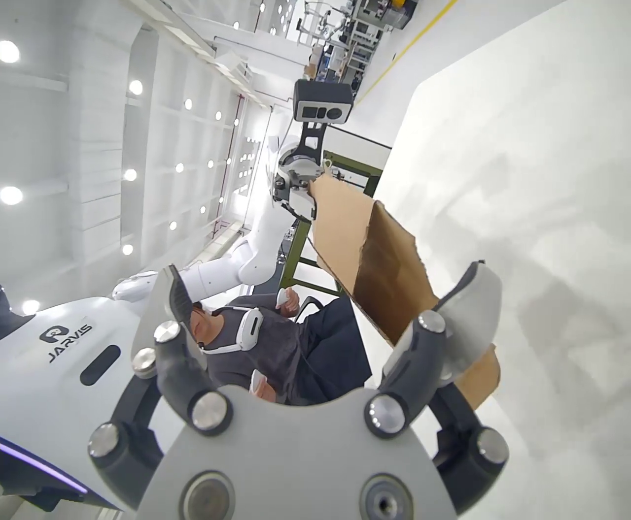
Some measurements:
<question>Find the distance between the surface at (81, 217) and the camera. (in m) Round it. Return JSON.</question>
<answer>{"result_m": 4.0}</answer>
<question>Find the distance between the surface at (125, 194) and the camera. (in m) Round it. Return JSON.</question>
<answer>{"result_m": 4.8}</answer>
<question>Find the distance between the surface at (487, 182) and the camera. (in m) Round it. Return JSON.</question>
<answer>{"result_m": 0.3}</answer>
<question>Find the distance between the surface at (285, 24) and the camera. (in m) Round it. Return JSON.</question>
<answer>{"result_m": 5.6}</answer>
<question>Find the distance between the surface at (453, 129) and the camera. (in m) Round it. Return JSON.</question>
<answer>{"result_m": 0.4}</answer>
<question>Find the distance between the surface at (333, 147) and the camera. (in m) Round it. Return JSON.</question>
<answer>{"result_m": 1.7}</answer>
